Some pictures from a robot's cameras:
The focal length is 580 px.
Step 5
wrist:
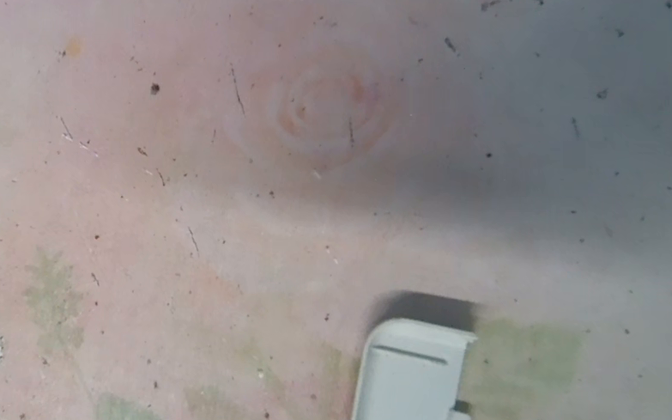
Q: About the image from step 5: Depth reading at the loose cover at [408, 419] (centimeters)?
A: 19.5
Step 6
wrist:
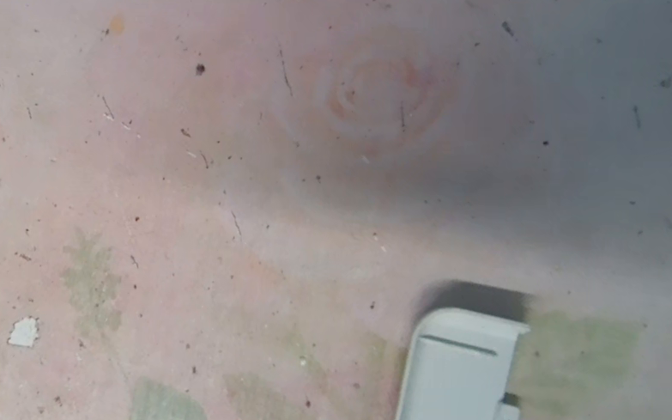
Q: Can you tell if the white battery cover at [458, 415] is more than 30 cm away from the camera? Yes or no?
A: no
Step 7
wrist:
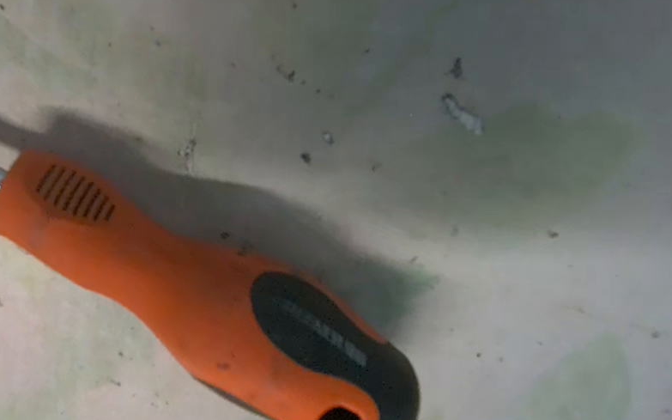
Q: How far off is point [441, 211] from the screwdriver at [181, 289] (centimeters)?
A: 6.3
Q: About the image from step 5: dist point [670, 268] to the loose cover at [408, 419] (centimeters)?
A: 8.4
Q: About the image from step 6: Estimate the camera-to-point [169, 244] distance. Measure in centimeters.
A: 18.9
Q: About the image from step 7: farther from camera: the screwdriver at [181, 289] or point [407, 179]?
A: point [407, 179]
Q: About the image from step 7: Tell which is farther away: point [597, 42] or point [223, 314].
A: point [597, 42]
